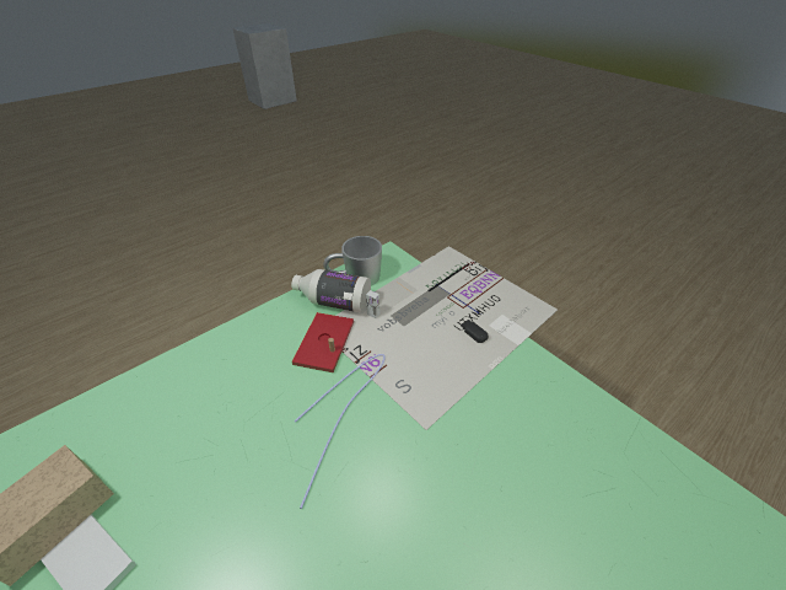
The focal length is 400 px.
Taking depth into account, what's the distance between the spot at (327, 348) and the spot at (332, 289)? 11.0 cm.
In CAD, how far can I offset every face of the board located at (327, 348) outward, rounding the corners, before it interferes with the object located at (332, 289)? 1.4 cm.
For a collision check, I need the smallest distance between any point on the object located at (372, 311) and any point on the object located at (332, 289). 0.7 cm.
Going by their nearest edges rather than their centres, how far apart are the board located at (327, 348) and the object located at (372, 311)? 3.0 cm.
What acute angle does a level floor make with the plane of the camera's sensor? 47°.
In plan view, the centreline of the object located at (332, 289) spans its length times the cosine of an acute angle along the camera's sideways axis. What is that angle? 15°.
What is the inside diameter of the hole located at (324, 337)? 2.2 cm.
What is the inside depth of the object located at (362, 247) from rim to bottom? 7.5 cm.
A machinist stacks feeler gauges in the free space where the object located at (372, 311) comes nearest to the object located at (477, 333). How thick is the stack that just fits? 15.4 cm.
